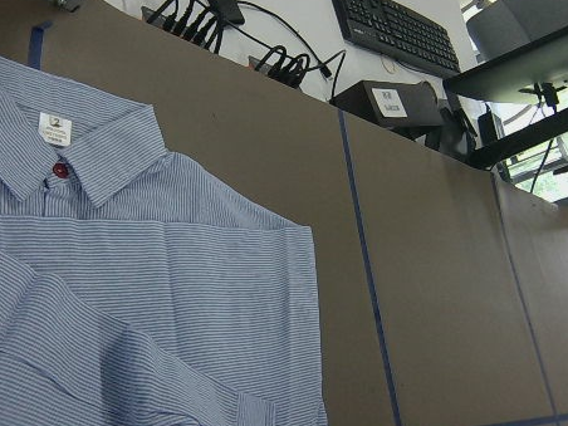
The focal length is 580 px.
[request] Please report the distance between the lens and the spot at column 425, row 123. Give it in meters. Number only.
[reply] 1.032
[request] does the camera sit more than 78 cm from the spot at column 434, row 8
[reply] Yep.
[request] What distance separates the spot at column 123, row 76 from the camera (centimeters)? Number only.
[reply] 51.1
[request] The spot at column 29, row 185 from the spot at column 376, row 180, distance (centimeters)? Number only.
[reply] 47.1
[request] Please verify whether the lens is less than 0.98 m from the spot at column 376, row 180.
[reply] Yep.
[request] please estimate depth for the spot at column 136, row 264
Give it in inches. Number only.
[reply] 17.7
